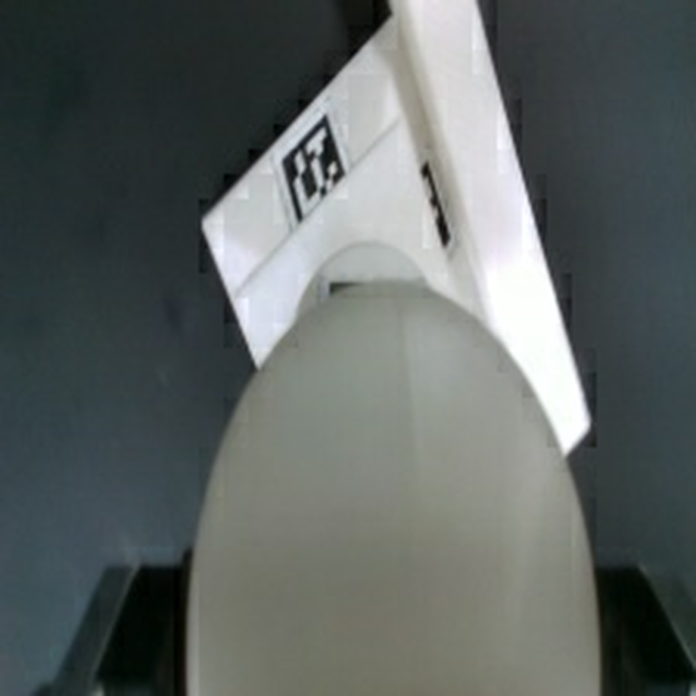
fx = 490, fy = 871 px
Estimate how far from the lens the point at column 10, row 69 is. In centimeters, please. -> approx. 18.5 centimeters
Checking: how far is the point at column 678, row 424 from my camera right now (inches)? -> approx. 8.8 inches
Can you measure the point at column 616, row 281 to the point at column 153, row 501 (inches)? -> approx. 8.2 inches
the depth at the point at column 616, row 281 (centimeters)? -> approx. 21.3 centimeters
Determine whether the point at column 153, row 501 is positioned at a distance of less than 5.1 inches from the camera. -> no
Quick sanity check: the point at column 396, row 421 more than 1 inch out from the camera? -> yes
